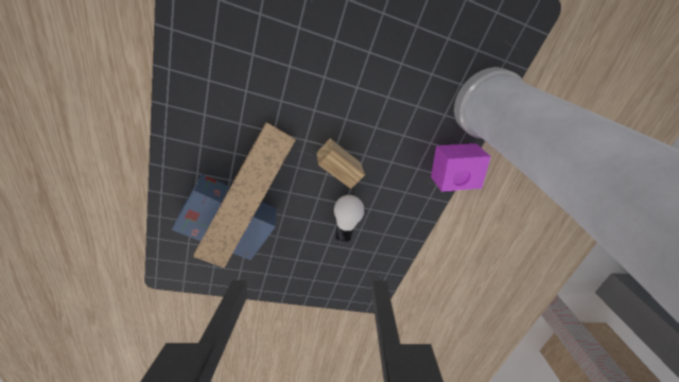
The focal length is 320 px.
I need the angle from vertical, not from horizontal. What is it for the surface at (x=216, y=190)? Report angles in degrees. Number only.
0
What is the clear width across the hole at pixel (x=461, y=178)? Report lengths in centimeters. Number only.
2.6
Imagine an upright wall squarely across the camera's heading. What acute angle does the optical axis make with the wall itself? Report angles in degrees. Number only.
33
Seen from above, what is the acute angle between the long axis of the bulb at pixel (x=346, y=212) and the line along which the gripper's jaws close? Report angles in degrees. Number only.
80
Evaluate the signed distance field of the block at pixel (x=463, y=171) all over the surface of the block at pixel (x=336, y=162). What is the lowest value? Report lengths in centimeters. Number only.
11.1
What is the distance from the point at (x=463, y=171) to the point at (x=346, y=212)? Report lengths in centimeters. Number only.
17.3
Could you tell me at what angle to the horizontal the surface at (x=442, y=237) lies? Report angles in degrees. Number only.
0
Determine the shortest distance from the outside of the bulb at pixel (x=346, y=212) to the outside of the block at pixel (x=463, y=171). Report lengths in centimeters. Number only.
11.2
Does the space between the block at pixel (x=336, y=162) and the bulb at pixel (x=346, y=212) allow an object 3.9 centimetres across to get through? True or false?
false
